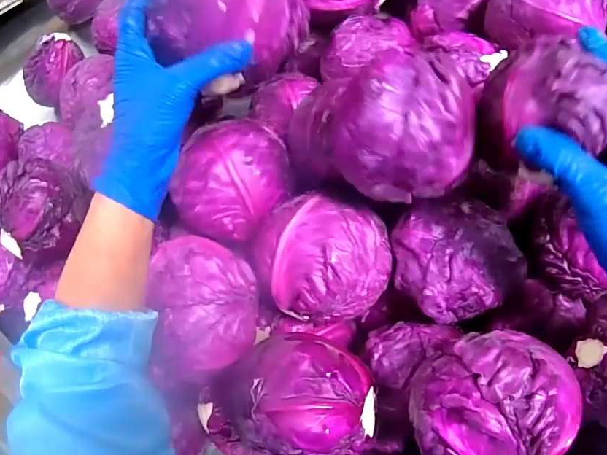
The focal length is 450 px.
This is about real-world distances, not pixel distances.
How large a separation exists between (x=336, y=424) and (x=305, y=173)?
0.697 ft

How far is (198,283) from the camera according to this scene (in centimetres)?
33.9

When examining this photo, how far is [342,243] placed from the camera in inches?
12.99

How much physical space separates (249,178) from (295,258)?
0.249 feet

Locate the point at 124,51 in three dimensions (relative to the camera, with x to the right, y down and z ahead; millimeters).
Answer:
(-132, -129, 291)

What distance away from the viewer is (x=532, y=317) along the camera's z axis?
343 mm

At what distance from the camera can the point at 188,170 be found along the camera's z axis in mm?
360

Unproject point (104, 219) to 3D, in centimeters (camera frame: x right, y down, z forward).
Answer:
(-13.5, -0.8, 28.4)

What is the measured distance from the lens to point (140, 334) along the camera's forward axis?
0.925ft

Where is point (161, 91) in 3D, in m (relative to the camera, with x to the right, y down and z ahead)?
(-0.097, -0.093, 0.285)

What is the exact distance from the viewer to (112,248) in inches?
11.11

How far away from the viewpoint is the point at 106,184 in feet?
0.963

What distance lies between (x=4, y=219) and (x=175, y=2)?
26.9 centimetres

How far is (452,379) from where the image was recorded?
0.260 metres

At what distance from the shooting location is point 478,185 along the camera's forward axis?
0.375m
